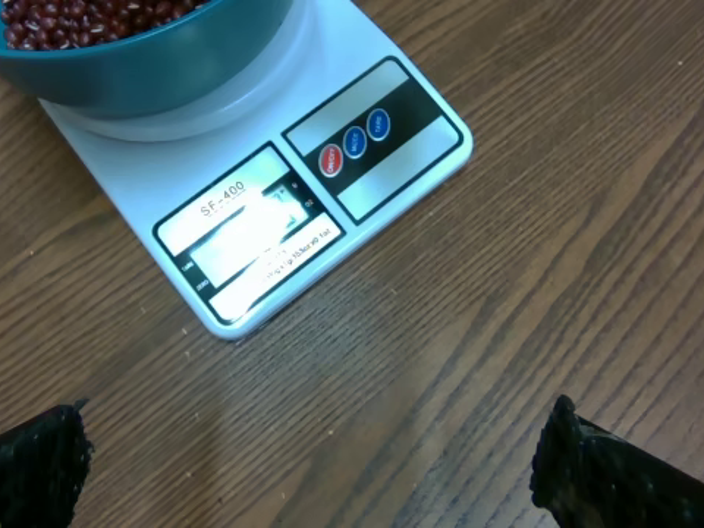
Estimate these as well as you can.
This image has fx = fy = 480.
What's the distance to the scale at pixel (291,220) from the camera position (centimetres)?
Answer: About 21.1cm
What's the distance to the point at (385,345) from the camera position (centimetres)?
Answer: About 21.6cm
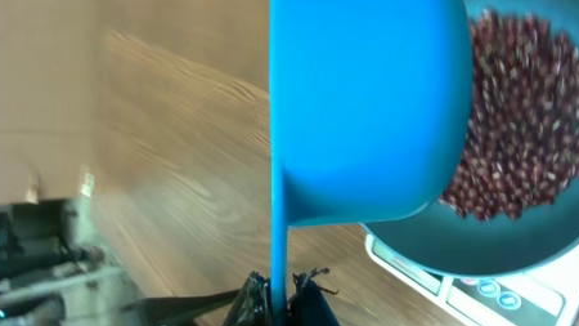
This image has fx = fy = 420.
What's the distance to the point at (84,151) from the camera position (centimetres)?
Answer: About 90.7cm
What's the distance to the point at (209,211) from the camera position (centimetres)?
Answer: About 57.4cm
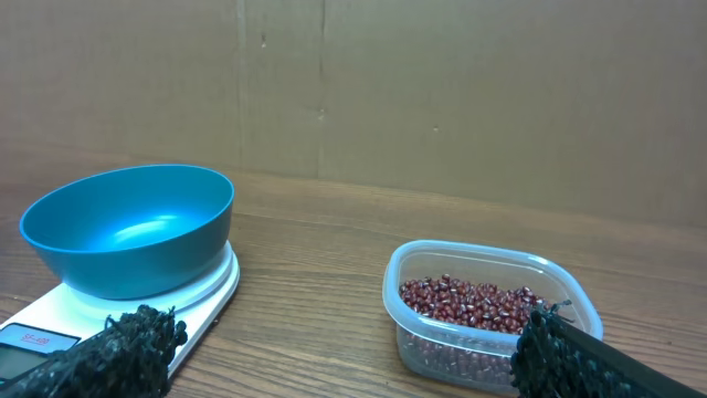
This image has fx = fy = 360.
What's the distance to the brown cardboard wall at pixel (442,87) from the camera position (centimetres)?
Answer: About 54.7cm
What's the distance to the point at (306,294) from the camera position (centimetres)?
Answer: About 37.0cm
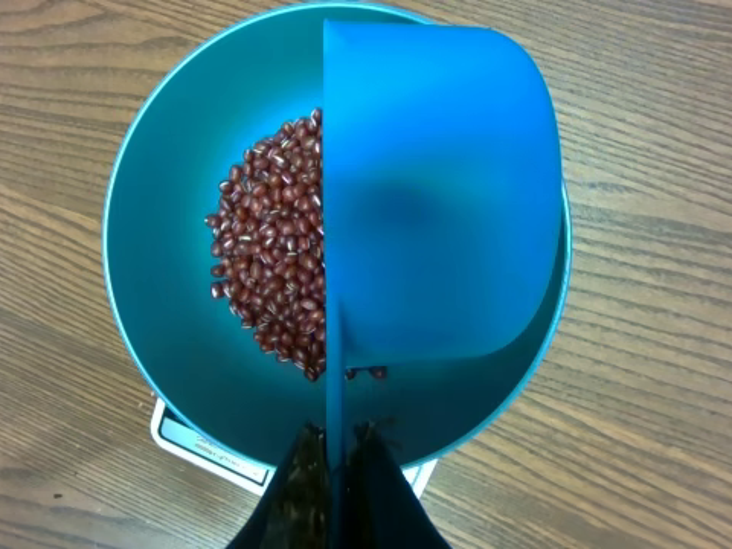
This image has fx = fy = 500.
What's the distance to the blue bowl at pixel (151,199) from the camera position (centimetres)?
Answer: About 19.6cm
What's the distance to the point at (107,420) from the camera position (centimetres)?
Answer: About 29.5cm
